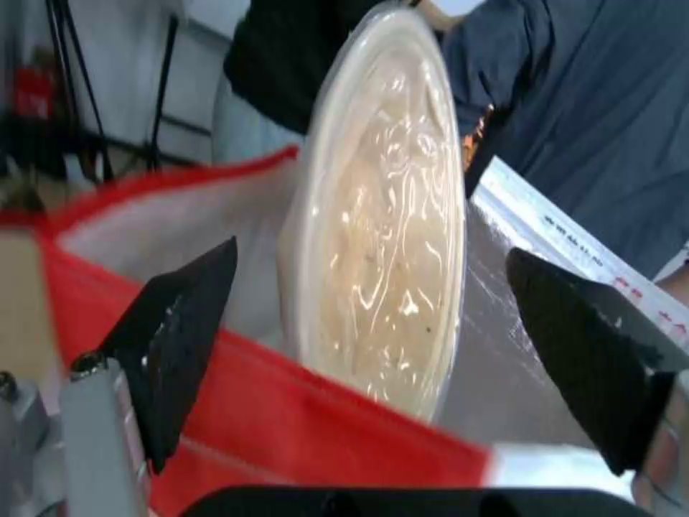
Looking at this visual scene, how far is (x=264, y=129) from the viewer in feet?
3.113

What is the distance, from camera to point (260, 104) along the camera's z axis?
3.105 ft

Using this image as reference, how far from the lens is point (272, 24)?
89.8 cm

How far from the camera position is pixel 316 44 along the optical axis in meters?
0.923

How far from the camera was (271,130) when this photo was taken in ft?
3.124

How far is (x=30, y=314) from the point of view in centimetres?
39.1

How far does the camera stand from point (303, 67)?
36.68 inches

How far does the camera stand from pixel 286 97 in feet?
3.068
